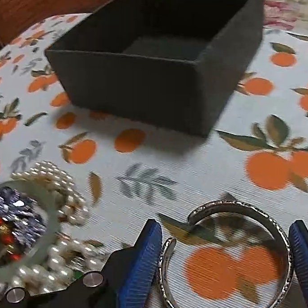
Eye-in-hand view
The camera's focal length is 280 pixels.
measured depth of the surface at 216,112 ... 16.6 centimetres
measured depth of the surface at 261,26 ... 20.3 centimetres
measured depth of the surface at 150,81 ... 15.2 centimetres
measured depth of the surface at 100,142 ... 19.1 centimetres
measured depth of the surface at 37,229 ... 14.0 centimetres
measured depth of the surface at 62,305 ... 7.1 centimetres
